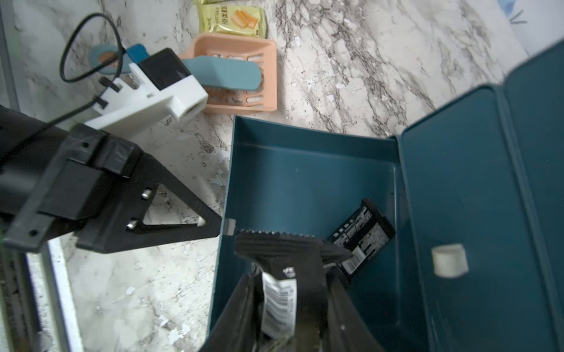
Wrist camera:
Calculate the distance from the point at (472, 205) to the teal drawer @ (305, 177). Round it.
15 centimeters
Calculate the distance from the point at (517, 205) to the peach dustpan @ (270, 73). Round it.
23 centimeters
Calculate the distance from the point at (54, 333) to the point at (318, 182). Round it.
28 centimeters
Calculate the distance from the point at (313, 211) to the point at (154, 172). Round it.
16 centimeters
